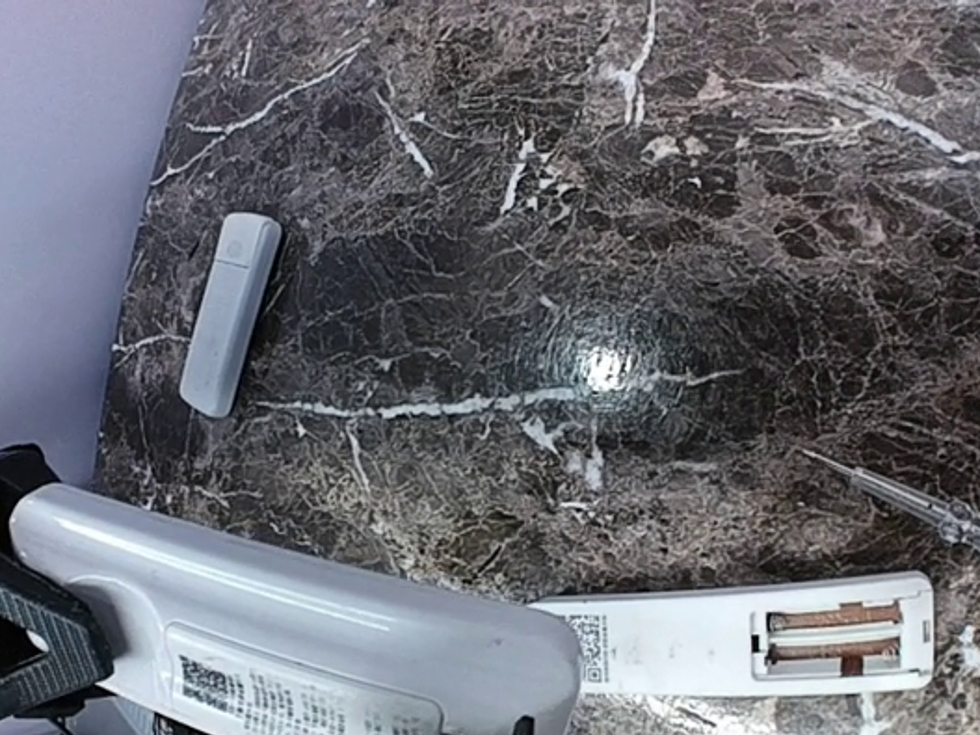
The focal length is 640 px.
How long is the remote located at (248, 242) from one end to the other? 13.3 centimeters
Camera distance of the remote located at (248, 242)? 38.3 centimeters
